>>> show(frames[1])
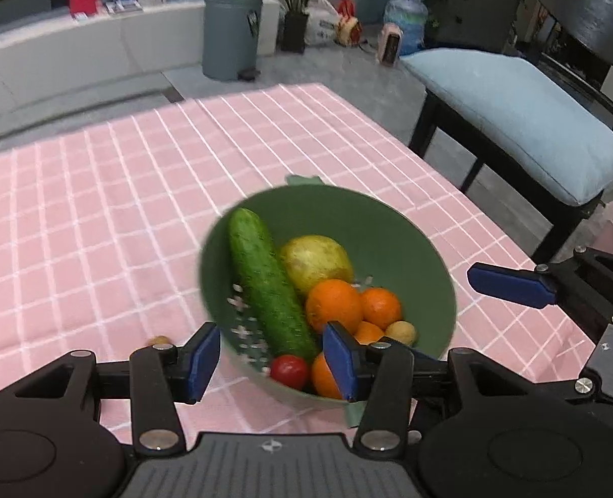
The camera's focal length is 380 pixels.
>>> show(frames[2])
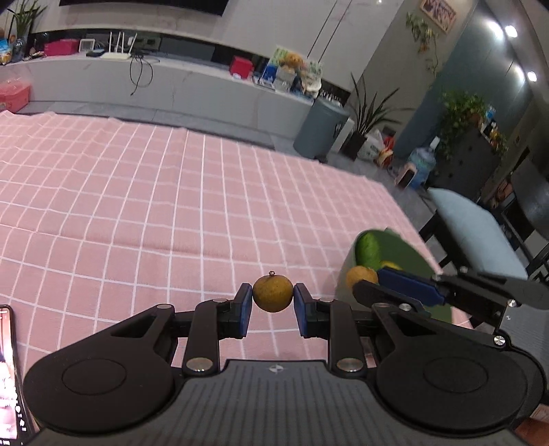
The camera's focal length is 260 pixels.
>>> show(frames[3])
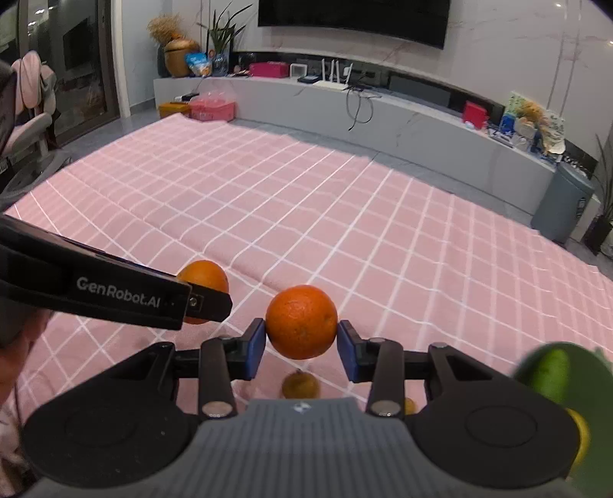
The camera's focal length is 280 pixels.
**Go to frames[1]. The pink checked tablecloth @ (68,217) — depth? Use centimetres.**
About 35.5 cm

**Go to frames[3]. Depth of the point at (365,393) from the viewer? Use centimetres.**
About 19.7 cm

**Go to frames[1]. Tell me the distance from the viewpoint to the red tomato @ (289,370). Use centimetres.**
About 24.4 cm

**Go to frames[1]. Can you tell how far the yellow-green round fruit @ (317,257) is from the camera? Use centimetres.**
About 30.3 cm

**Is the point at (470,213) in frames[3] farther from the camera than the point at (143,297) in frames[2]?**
Yes

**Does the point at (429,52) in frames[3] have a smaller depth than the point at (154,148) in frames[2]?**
No

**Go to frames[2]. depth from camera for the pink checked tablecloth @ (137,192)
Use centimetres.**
About 33.7 cm

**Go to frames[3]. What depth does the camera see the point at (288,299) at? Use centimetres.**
About 13.7 cm

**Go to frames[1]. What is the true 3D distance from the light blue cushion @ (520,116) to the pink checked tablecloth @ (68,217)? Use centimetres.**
About 68.4 cm

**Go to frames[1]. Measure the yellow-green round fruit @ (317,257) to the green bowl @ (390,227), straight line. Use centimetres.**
About 7.9 cm

